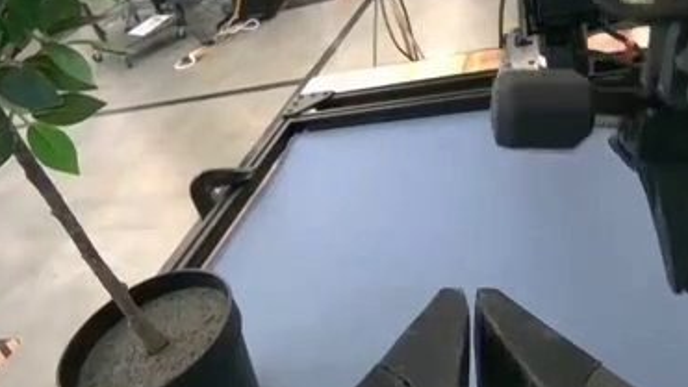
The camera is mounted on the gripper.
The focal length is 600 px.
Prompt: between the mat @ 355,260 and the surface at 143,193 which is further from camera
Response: surface at 143,193

